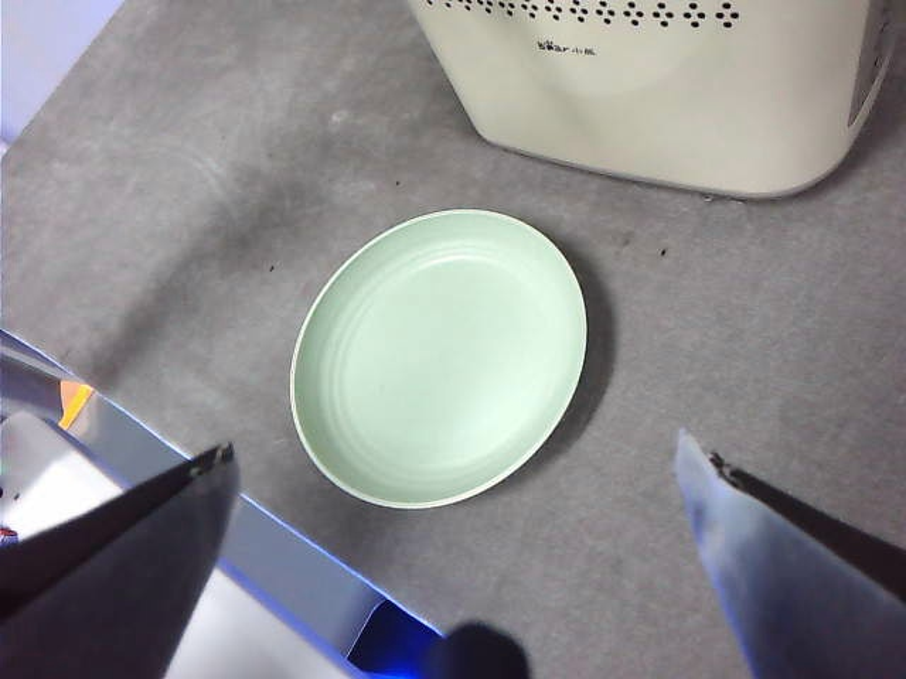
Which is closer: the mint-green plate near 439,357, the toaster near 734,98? the toaster
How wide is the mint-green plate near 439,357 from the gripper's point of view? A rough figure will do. around 196 mm
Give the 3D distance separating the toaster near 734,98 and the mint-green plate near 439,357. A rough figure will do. around 217 mm
